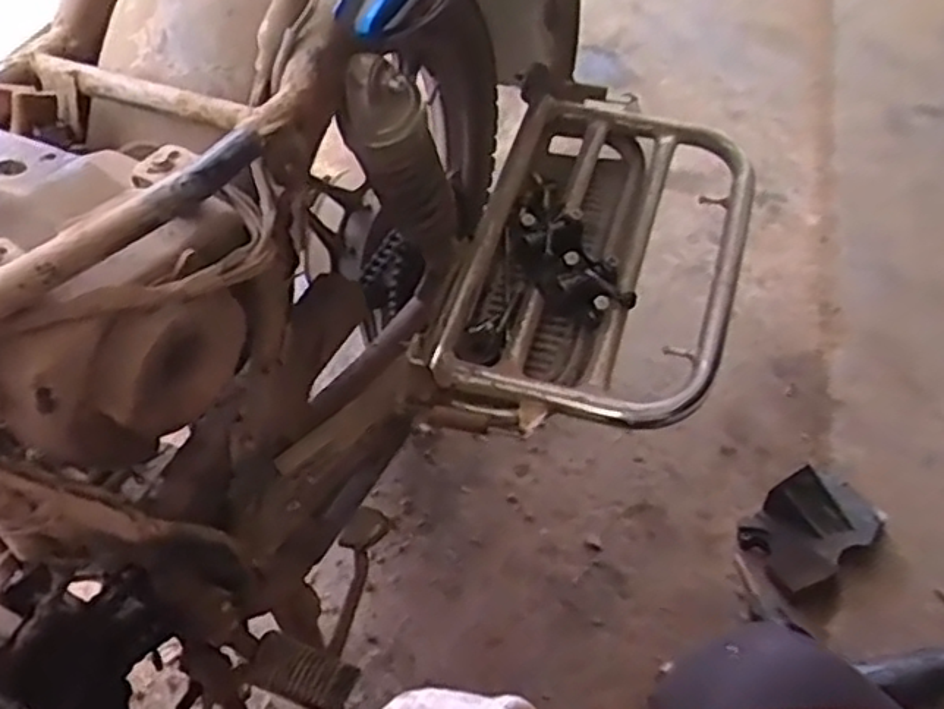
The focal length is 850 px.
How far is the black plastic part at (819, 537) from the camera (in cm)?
110.2
